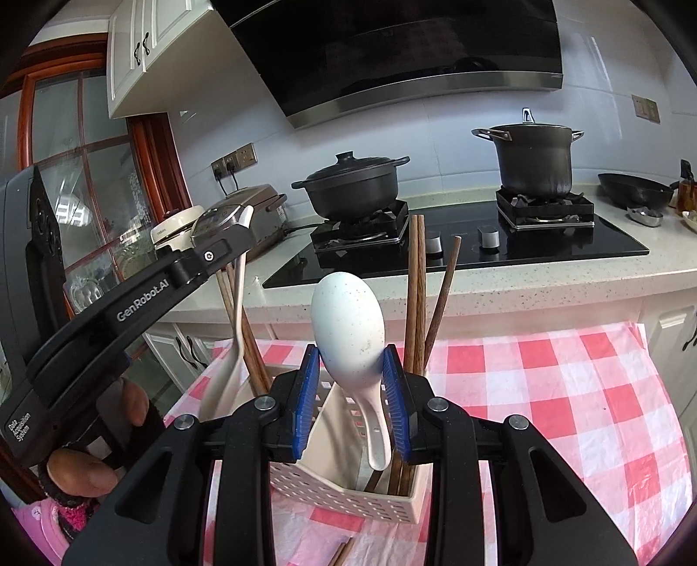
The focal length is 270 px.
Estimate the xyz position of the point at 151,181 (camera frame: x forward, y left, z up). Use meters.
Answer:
(1.006, 1.004, 0.539)

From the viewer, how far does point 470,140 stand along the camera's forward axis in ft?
2.342

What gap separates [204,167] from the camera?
41.32 inches

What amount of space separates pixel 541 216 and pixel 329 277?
540 mm

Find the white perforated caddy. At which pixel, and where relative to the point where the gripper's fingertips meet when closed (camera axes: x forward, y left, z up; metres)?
(349,501), offset (0.031, 0.002, -0.128)

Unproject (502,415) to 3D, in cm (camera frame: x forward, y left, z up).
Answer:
(25.5, -18.0, -15.0)

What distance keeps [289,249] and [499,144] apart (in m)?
0.633

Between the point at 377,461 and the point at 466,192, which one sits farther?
the point at 466,192

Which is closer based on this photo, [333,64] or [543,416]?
[543,416]

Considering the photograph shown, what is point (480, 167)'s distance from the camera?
74.8 cm

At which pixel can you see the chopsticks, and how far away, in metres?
(416, 296), 0.156 metres

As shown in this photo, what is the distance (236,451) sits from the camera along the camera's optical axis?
5.6cm

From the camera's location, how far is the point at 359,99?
66.8 cm

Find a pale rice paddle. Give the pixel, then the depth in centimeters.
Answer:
[349, 327], 11.1 centimeters

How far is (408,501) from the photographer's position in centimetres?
12.7

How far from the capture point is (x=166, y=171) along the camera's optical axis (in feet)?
3.446

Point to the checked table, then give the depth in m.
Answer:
[566, 392], 0.237 m

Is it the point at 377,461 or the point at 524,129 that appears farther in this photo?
the point at 524,129

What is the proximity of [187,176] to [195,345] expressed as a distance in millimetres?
921

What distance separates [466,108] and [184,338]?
1141mm

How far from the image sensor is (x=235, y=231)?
14.9 centimetres
